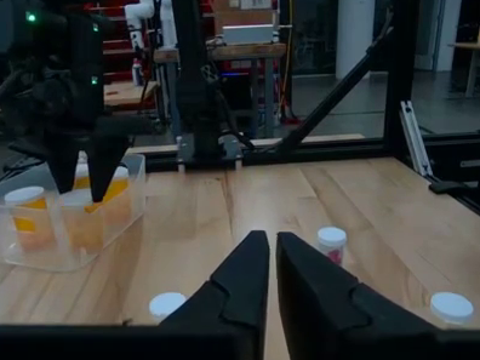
the white cap at pixel 450,304 distance from viewpoint (millimetres):
275
the white cap at pixel 450,304 lateral offset from jaws (millimetres):
137 to the right
Camera frame vertical offset sign from the gripper axis for the white cap at pixel 450,304:
down
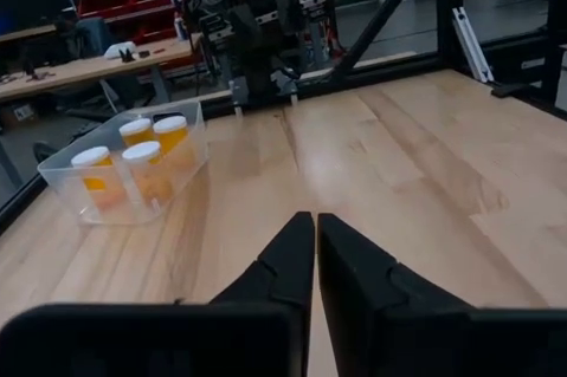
the white cap at pixel 91,156 distance from viewpoint (millimetres):
471
the white cap at pixel 91,156 lateral offset from jaws (millimetres):
251 to the left
